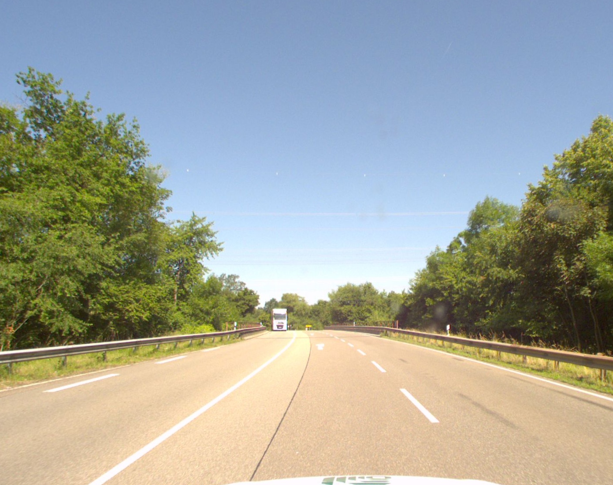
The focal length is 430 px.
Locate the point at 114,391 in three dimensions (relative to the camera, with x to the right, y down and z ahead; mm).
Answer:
(-4079, 3155, 9232)

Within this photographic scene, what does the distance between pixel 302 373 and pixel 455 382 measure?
420 centimetres

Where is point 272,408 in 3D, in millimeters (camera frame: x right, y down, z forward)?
(-567, 2774, 7034)

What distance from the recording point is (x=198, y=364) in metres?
14.4

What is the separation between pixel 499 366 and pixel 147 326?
3154 cm

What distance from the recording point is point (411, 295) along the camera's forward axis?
40.4 meters

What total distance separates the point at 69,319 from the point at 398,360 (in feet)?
48.2

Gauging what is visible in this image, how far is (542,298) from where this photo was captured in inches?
763

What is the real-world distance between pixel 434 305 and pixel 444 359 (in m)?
20.3

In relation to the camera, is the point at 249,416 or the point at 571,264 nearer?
the point at 249,416

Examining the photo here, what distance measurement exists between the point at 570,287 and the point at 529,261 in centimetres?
243

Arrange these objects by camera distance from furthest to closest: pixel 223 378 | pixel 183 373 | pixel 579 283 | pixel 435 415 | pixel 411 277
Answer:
pixel 411 277 → pixel 579 283 → pixel 183 373 → pixel 223 378 → pixel 435 415

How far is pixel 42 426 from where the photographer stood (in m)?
6.27

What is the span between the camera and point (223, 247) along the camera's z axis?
47.2m

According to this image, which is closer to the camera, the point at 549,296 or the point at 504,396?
the point at 504,396

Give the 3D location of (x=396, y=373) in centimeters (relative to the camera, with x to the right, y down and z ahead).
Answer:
(245, 349, 1103)

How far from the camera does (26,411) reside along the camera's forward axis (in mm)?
7507

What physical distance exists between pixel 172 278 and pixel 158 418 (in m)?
33.3

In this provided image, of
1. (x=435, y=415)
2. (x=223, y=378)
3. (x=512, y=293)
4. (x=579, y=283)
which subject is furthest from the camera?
(x=512, y=293)

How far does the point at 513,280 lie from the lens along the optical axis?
75.9 ft

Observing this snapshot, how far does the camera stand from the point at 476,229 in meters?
36.4

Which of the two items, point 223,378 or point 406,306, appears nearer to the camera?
point 223,378

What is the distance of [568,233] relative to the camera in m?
16.5
